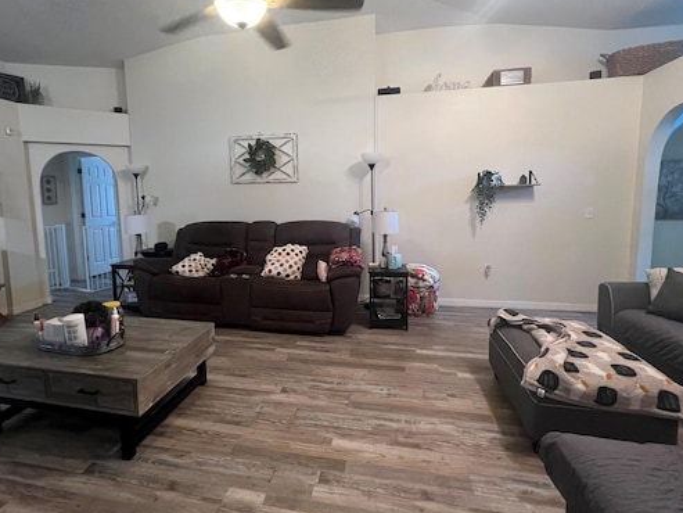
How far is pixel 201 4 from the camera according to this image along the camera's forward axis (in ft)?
11.7

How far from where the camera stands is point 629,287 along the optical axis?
3135 mm

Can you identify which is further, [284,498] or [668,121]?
[668,121]

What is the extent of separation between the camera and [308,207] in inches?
182

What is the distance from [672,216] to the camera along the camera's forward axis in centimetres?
481

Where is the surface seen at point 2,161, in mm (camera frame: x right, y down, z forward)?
(-3957, -1107, 3911)

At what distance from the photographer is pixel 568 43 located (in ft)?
14.3

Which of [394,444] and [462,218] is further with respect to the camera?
[462,218]

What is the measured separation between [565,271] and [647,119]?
1.70 m

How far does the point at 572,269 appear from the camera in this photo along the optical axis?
440 centimetres

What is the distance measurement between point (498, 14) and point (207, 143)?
3748mm

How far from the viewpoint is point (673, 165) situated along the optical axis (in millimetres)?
4704

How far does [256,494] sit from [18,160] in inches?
187

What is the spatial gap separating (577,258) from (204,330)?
4.02m

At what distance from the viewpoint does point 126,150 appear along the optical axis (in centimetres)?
483

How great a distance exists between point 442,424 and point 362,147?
10.3 feet

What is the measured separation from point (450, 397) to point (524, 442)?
49 centimetres

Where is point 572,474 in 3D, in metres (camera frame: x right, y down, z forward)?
(0.75, 0.71, 1.35)

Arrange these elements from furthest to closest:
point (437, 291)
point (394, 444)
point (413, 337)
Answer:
1. point (437, 291)
2. point (413, 337)
3. point (394, 444)

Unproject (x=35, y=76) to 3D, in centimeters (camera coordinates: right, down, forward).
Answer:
(-414, -242, 449)

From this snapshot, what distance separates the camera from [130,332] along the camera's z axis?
2.40 meters

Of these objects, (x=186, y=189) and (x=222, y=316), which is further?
(x=186, y=189)

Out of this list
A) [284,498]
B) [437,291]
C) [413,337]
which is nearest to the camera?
[284,498]
